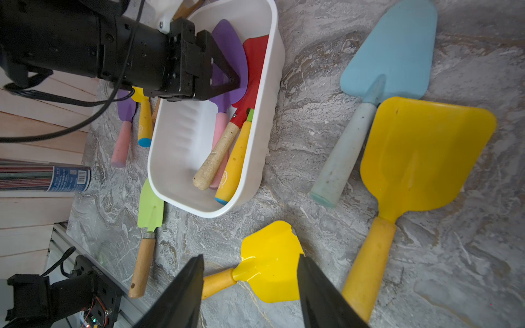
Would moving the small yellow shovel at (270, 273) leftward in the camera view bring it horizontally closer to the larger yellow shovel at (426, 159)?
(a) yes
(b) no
(b) no

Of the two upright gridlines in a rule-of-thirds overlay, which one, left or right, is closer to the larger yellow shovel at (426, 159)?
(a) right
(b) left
(a) right

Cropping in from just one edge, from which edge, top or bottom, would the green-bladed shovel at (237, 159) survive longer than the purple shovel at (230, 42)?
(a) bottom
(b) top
(b) top

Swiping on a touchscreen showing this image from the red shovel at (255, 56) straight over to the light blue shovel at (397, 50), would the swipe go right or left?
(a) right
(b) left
(a) right

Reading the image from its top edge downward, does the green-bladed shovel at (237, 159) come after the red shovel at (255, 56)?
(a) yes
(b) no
(a) yes

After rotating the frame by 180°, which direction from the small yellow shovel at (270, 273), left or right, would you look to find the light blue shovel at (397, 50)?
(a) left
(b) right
(a) left

